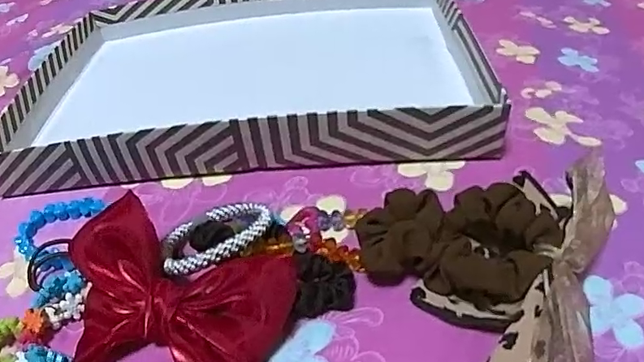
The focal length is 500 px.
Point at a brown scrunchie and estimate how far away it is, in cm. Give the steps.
Position in the image: (397, 236)
Edge pixels: (360, 243), (441, 227)
Apparent span = √((441 − 360)² + (243 − 227)²) = 83 px
Physical span ≈ 3.5 cm
Distance from the camera = focal length × physical span / apparent span = 500 × 3.5 / 83 = 21.1 cm
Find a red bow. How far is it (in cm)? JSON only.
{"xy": [221, 321], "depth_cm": 19.3}
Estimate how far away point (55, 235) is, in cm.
24.7
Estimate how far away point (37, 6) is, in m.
0.552
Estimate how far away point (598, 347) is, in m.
0.192
